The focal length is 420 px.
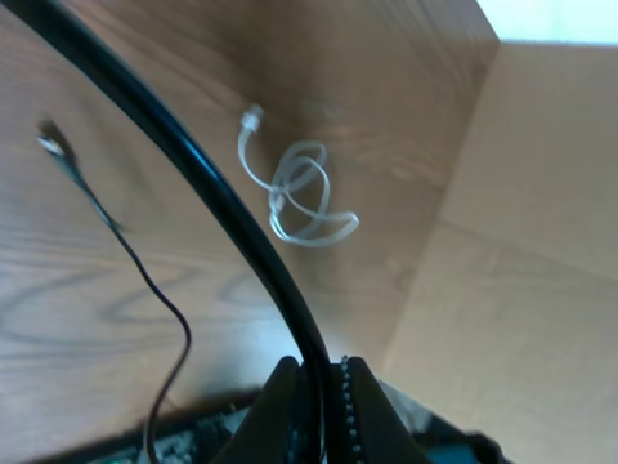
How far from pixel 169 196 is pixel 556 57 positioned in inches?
31.07

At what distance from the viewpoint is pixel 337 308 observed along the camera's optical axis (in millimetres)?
749

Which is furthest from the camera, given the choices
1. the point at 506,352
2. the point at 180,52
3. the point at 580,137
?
the point at 506,352

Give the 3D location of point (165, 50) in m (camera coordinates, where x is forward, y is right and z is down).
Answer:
(0.373, -0.127, -0.160)

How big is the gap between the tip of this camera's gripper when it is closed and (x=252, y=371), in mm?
565

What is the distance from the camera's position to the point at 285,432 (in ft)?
0.21

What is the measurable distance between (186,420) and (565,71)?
35.04 inches

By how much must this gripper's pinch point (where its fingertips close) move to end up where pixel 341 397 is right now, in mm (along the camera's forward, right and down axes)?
(-11, 4, 0)

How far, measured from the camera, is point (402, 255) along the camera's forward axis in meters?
0.88

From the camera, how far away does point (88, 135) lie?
351 mm

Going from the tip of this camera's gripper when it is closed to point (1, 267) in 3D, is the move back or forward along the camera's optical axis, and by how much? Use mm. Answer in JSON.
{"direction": "forward", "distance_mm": 241}

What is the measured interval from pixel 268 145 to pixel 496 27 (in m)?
0.62

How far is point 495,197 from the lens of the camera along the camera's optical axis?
0.86 metres

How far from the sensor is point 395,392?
978 mm

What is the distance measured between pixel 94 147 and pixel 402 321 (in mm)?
790

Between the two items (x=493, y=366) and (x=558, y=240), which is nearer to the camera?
(x=558, y=240)

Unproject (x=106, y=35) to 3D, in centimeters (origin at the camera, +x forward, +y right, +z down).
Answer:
(33.4, -16.0, -15.5)

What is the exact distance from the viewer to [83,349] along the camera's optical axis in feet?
1.35

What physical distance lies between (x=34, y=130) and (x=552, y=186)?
82.5 cm

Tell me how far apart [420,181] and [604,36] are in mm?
410

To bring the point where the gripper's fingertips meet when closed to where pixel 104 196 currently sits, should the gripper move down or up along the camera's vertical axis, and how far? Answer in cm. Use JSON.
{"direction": "up", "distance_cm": 6.5}

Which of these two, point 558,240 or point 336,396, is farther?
point 558,240

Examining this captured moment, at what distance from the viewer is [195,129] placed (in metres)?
0.42

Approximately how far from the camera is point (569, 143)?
0.77 meters

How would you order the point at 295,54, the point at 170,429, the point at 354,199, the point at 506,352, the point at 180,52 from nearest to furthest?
the point at 180,52 < the point at 295,54 < the point at 170,429 < the point at 354,199 < the point at 506,352

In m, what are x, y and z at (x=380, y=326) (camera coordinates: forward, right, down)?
(0.913, 0.157, 0.208)
